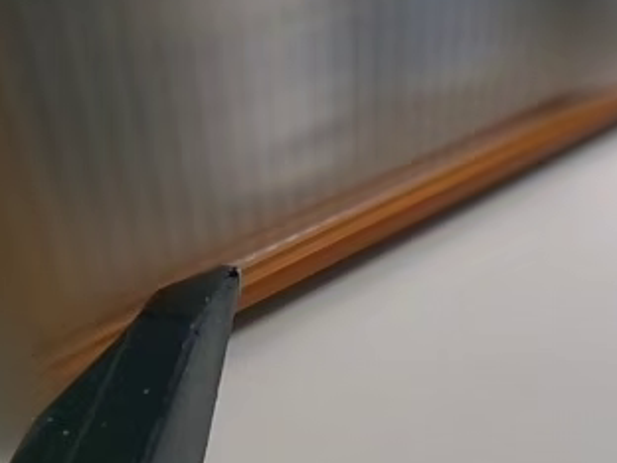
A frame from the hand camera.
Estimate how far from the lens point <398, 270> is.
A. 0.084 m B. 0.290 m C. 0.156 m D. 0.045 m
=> B
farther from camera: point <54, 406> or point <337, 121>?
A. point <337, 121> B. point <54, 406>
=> A
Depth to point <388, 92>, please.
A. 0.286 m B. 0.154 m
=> A
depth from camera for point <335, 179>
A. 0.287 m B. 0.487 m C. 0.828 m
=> A
